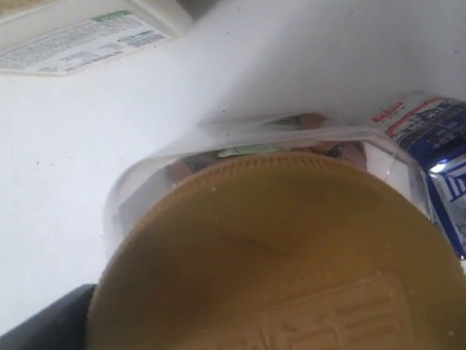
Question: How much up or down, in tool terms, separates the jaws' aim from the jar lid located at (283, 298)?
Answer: 18 mm up

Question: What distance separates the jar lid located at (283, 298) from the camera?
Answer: 95 mm

